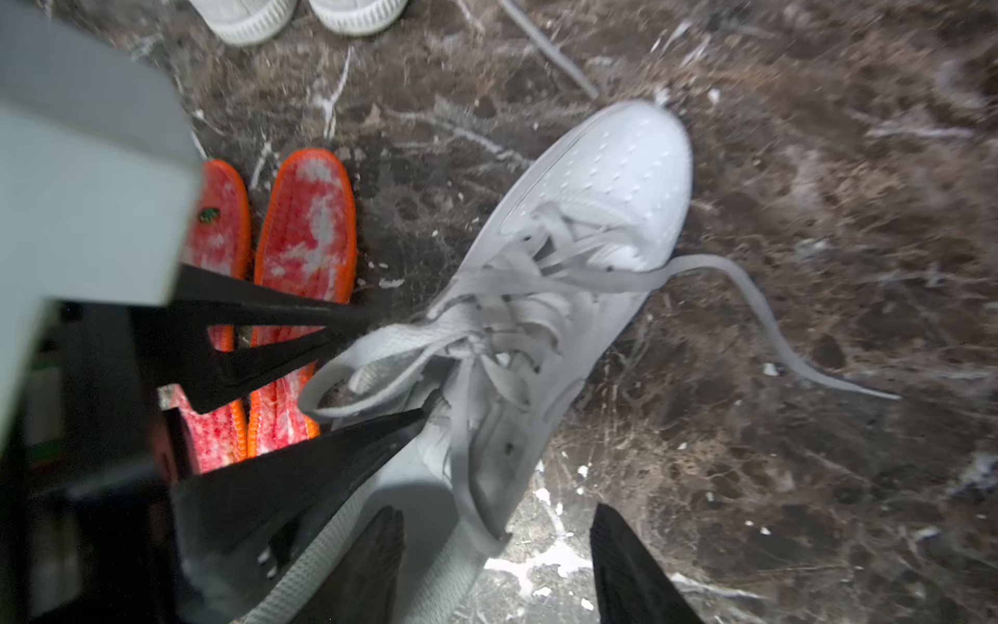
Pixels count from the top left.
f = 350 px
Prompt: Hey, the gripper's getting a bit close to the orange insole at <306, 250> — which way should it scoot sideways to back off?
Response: right

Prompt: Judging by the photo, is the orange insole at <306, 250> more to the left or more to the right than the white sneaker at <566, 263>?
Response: left

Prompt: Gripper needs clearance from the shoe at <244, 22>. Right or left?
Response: right

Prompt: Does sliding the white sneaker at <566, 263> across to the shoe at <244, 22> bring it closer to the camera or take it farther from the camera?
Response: farther

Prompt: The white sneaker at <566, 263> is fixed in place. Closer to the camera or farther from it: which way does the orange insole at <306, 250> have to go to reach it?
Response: closer

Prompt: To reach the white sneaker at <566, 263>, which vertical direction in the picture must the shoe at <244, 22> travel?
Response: down

